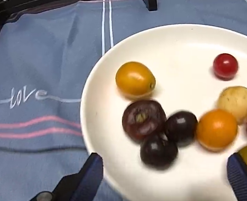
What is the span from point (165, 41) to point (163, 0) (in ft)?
0.607

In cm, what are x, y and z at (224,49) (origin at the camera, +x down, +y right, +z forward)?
(-7.1, 13.7, 26.3)

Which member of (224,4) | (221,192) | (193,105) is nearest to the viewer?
(221,192)

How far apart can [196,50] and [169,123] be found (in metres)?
0.138

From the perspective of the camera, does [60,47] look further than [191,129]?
Yes

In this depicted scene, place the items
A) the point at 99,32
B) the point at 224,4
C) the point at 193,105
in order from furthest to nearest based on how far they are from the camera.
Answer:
the point at 224,4
the point at 99,32
the point at 193,105

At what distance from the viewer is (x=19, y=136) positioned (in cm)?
22.0

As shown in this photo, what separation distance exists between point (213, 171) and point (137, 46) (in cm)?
17.2

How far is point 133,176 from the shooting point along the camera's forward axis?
0.560 feet

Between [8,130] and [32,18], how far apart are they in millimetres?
269

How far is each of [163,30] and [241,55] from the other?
0.366 feet

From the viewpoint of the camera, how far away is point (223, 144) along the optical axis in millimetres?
167

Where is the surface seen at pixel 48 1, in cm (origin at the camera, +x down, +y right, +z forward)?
(-20.6, -16.7, 40.2)

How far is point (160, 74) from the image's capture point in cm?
25.2

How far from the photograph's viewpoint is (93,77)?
223mm

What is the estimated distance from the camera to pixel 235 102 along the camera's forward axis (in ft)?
0.594

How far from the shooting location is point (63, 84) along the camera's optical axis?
0.266 metres

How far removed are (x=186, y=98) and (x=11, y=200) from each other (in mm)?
214

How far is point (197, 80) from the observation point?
24.3cm

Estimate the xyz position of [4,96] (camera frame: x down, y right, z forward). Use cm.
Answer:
(-0.4, -16.4, 26.2)

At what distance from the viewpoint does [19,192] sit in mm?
179

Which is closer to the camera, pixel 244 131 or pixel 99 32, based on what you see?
pixel 244 131
